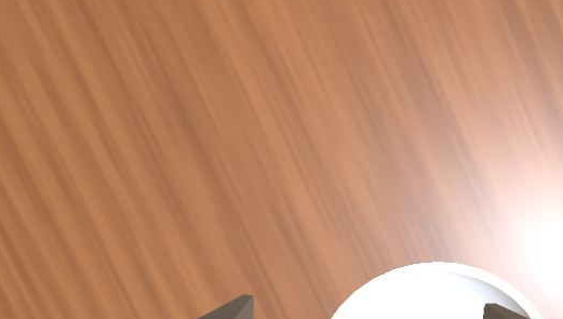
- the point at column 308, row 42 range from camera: 7.5 inches
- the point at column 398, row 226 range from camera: 7.6 inches
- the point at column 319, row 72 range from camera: 7.6 inches
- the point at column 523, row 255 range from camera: 7.4 inches
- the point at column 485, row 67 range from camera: 7.3 inches
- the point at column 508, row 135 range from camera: 7.3 inches
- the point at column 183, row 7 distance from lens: 7.7 inches
